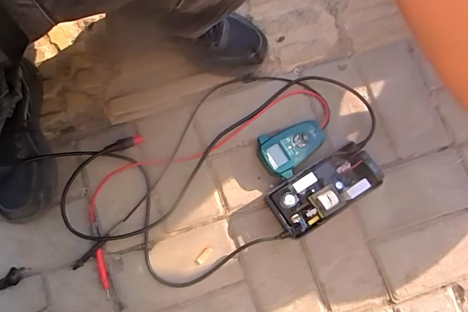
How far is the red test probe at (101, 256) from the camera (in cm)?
53.3
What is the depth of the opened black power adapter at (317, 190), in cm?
53.6
